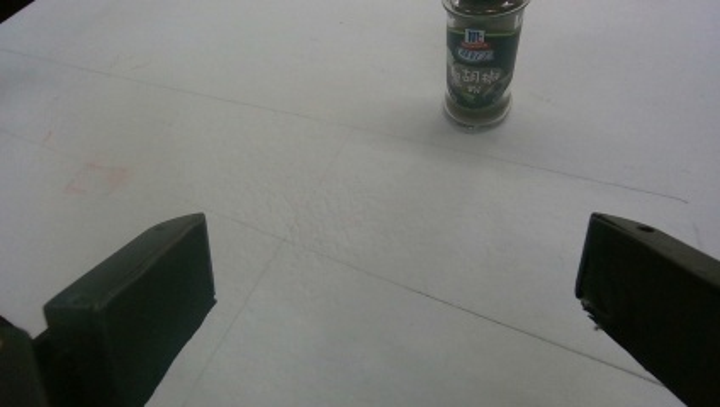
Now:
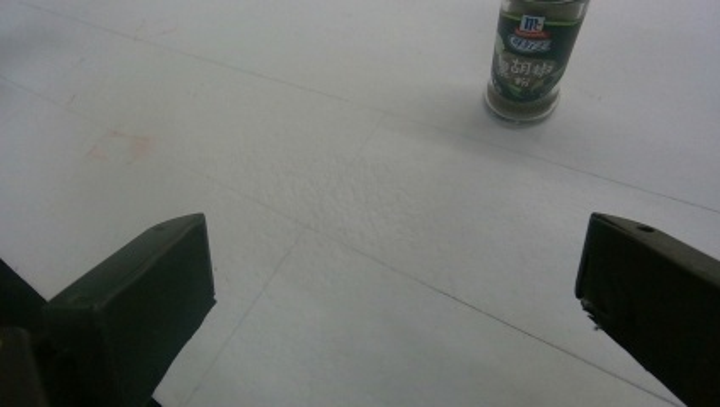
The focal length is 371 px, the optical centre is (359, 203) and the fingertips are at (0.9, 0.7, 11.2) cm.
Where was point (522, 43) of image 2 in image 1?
[469, 54]
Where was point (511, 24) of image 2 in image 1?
[458, 38]
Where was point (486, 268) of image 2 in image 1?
[456, 265]
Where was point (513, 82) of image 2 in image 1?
[466, 90]
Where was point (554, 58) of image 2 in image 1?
[500, 66]
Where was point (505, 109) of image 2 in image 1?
[463, 116]
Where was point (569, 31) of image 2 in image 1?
[509, 41]
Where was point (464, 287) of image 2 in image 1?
[436, 284]
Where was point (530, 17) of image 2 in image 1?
[472, 31]
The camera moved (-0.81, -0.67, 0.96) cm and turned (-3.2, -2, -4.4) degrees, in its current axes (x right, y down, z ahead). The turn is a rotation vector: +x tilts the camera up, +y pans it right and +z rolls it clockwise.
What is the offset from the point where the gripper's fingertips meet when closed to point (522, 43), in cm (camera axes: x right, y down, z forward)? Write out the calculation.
In image 1: (469, 54)
Lens distortion: small
Corrected for the turn = (469, 54) rotated by (3.2, 2, 4.4) degrees = (498, 37)
Shift in x = 498 - 522 = -24 px
Pixels from centre = 498 - 359 = 139 px
Depth = (focal length * move right - pixels from centre * move ahead) / shift = (371 * (-0.81) - 139 * 0.96) / (-24) = (-300.51 - 133.44) / (-24) = -433.95 / (-24) = 18.1 cm
Right of the camera = (x - centre x) * depth / focal length = (522 - 359) * 18.1 / 371 = 8.0 cm
Down from the camera = (y - centre y) * depth / focal length = (43 - 203) * 18.1 / 371 = -7.8 cm
Offset = (right, down, depth) - fingertips = (8.0, -7.8, 18.1) - (0.9, 0.7, 11.2) = (7.1, -8.5, 6.9) cm
Would the fingertips close on that exact spot? no
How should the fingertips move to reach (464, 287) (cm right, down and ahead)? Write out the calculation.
In image 1: (436, 284)
Lens distortion: small
Corrected for the turn = (436, 284) rotated by (3.2, 2, 4.4) degrees = (443, 269)
Shift in x = 443 - 464 = -21 px
Pixels from centre = 443 - 359 = 84 px
Depth = (focal length * move right - pixels from centre * move ahead) / shift = (371 * (-0.81) - 84 * 0.96) / (-21) = (-300.51 - 80.64) / (-21) = -381.15 / (-21) = 18.1 cm
Right of the camera = (x - centre x) * depth / focal length = (464 - 359) * 18.1 / 371 = 5.1 cm
Down from the camera = (y - centre y) * depth / focal length = (287 - 203) * 18.1 / 371 = 4.1 cm
Offset = (right, down, depth) - fingertips = (5.1, 4.1, 18.1) - (0.9, 0.7, 11.2) = (4.2, 3.4, 6.9) cm
Would the fingertips close on that exact spot? no
